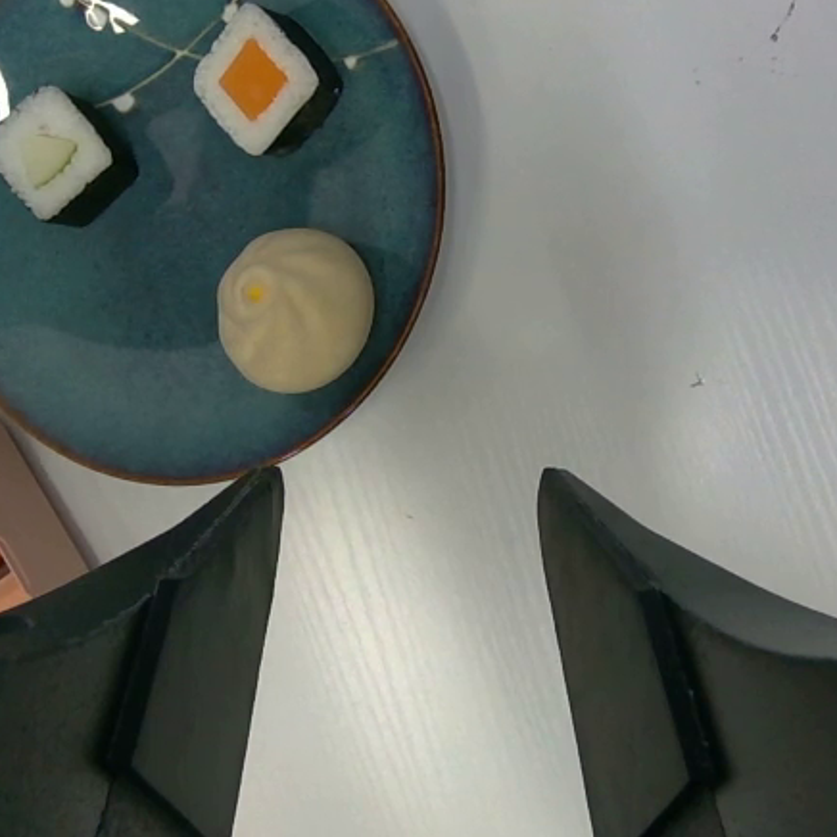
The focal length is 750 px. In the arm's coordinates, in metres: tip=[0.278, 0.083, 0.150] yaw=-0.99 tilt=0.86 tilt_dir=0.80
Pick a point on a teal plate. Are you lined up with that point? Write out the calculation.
Teal plate: at (83, 327)
Spot straight below the gripper: (503, 426)
Offset right in the picture ≈ -0.170 m
Offset up in the picture ≈ 0.041 m
Picture right, in the arm's axes = (cos(yaw), sin(yaw)) = (cos(-0.99), sin(-0.99)) = (0.549, -0.836)
Picture up, in the arm's axes = (-sin(yaw), cos(yaw)) = (0.836, 0.549)
Move = offset right · picture right + offset up · picture up = -0.170 · (0.549, -0.836) + 0.041 · (0.836, 0.549) = (-0.059, 0.165) m
Target = tip + move = (0.278, 0.083) + (-0.059, 0.165) = (0.219, 0.248) m
Distance to move = √((-0.059)² + 0.165²) = 0.175 m
Lined up (within 0.02 m)? 0.175 ≥ 0.02, so no
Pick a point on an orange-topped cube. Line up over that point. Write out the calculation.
Orange-topped cube: at (252, 81)
Spot straight below the gripper: (503, 426)
Offset right in the picture ≈ -0.082 m
Offset up in the picture ≈ 0.124 m
Picture right, in the arm's axes = (cos(yaw), sin(yaw)) = (cos(-0.99), sin(-0.99)) = (0.549, -0.836)
Picture up, in the arm's axes = (-sin(yaw), cos(yaw)) = (0.836, 0.549)
Move = offset right · picture right + offset up · picture up = -0.082 · (0.549, -0.836) + 0.124 · (0.836, 0.549) = (0.059, 0.137) m
Target = tip + move = (0.278, 0.083) + (0.059, 0.137) = (0.337, 0.220) m
Distance to move = √(0.059² + 0.137²) = 0.149 m
Lined up before moving (within 0.02 m)? 0.149 ≥ 0.02, so no
